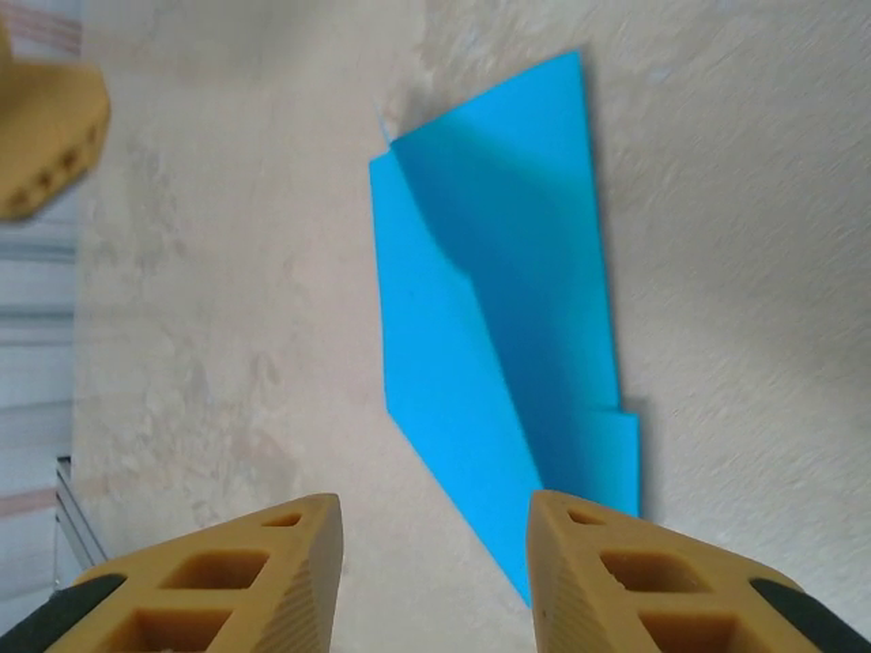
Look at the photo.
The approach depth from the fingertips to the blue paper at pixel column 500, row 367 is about 3.2 in.
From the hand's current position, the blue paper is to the right.
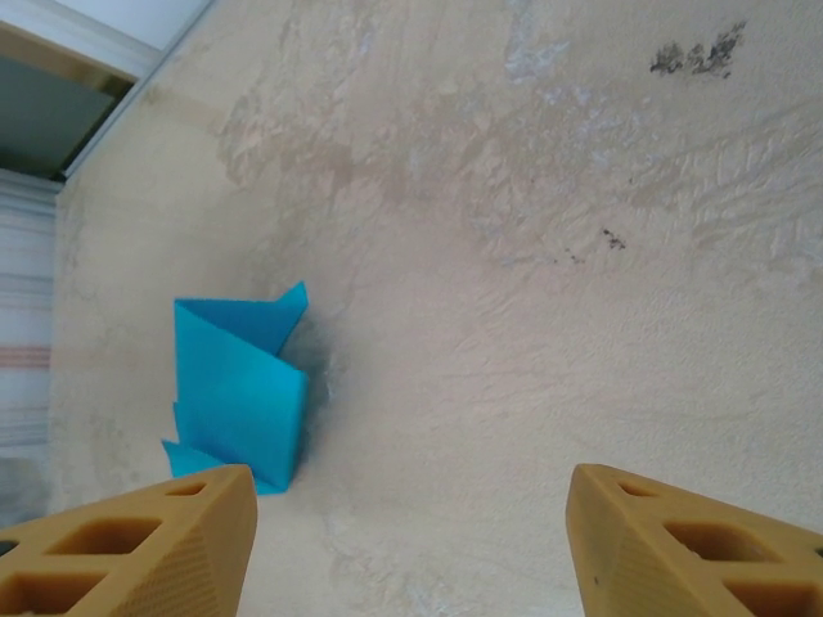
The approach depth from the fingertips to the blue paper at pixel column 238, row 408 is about 6.6 in.
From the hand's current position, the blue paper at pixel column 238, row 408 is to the left.
